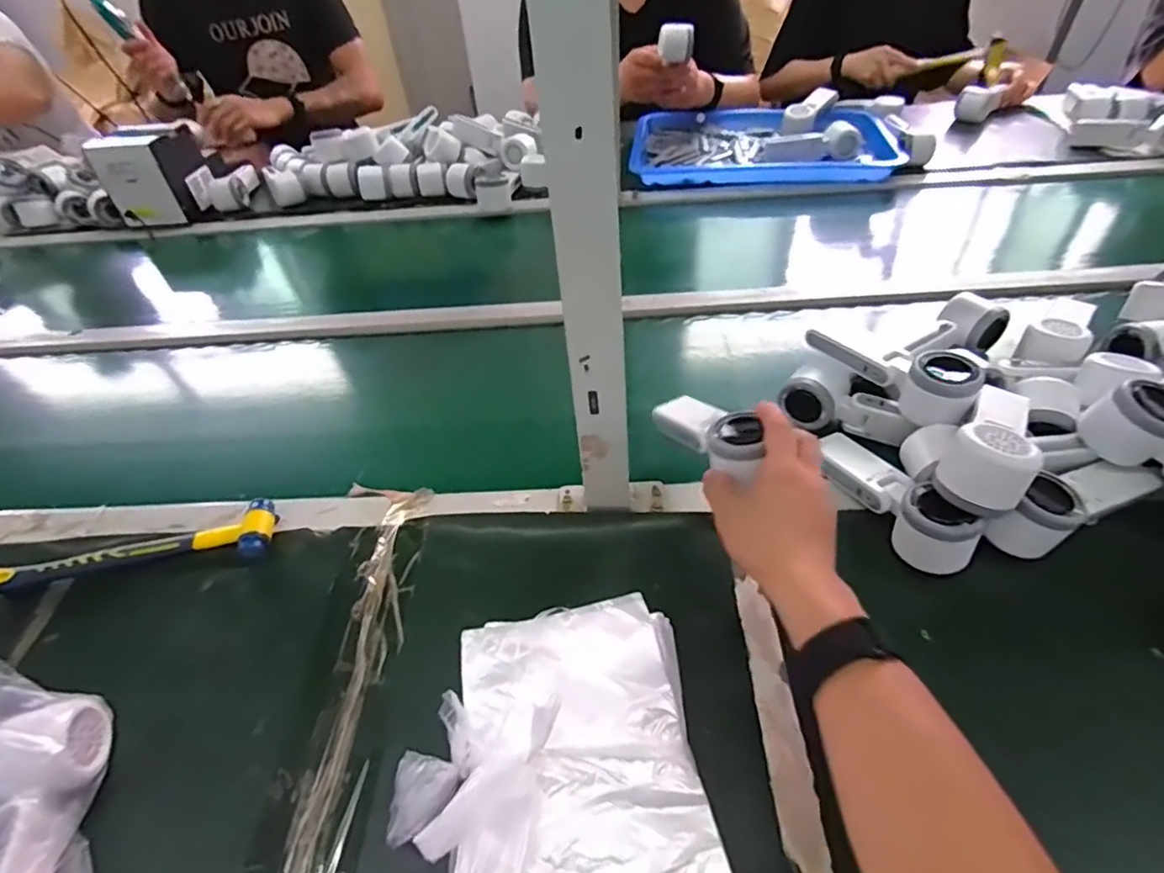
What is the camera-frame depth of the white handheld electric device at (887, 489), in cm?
51.8
